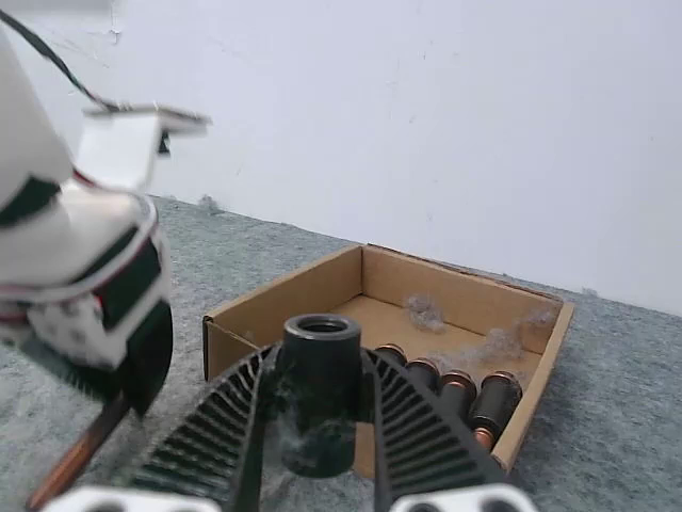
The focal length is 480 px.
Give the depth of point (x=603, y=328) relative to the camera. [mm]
355 mm.
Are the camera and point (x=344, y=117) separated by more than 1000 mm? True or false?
False.
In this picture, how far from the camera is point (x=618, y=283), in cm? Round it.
40 cm.
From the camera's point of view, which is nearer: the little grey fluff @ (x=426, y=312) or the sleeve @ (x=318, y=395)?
The sleeve.
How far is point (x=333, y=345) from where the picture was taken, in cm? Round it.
11 cm.
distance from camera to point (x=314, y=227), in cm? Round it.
52 cm.
